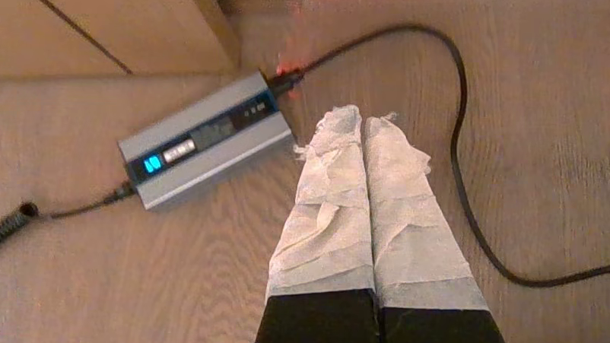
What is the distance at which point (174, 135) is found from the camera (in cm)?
66.2

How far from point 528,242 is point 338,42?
1.240ft

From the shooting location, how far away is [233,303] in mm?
665

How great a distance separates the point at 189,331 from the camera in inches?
26.15

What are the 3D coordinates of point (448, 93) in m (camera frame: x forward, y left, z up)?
(0.687, -0.200, 0.110)

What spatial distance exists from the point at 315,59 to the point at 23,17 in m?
0.372

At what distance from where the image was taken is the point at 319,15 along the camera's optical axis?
2.394 feet

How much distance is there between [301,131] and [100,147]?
29.9 cm

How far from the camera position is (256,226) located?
0.680 metres

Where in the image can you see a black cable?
[461, 189]

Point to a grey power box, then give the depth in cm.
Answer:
[206, 140], 65.6 cm

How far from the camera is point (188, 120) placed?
2.181 ft

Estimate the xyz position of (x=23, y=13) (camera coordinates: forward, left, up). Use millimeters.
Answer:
(541, 312, 176)

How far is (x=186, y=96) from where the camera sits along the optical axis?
2.392 feet

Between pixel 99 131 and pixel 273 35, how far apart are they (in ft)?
0.971

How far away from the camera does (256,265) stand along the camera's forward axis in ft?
2.196
